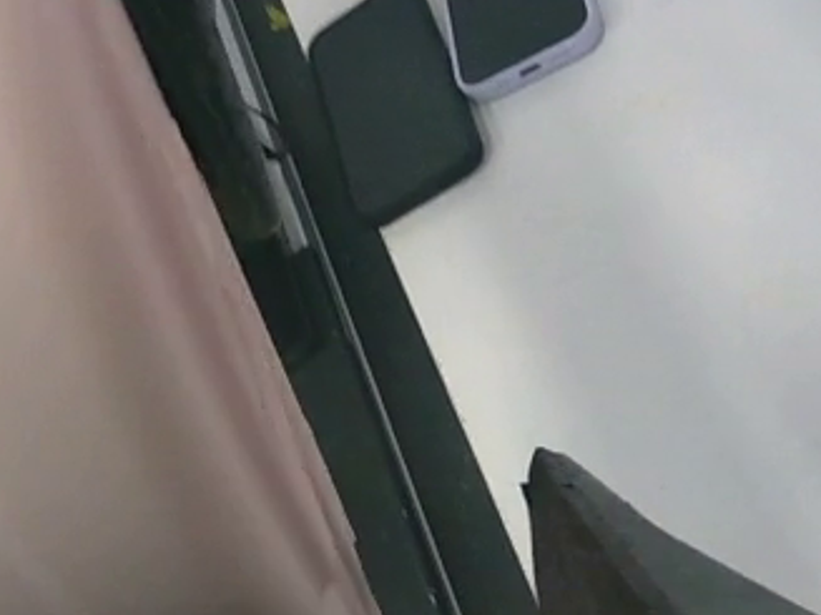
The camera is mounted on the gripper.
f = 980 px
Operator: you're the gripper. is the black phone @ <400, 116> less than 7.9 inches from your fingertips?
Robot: No
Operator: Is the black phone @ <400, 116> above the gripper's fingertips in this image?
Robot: Yes
